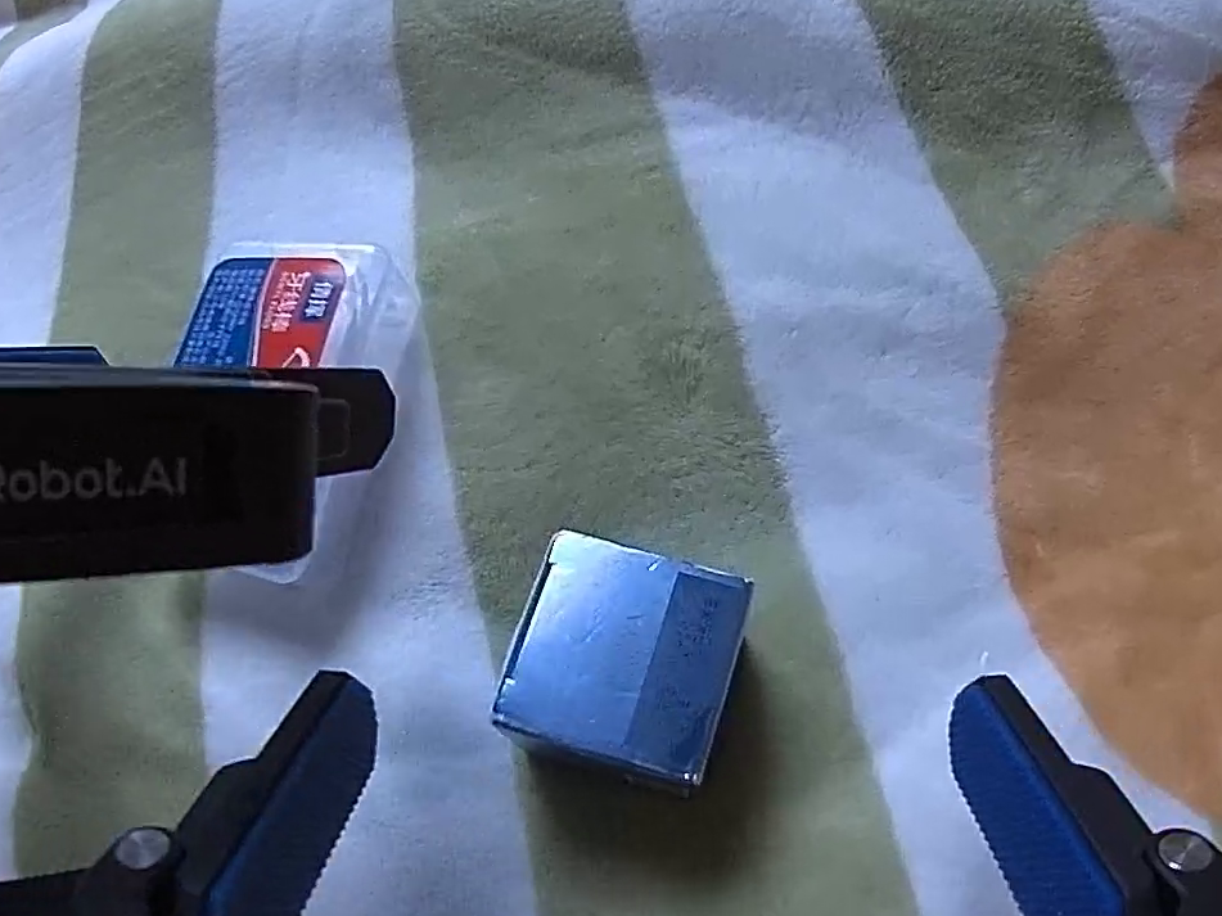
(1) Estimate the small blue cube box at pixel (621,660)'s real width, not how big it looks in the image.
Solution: 3.8 centimetres
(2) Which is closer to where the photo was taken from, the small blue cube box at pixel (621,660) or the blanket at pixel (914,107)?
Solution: the small blue cube box
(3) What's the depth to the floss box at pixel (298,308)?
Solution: 16.2 centimetres
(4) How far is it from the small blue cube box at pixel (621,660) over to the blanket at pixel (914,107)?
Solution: 16.7 centimetres
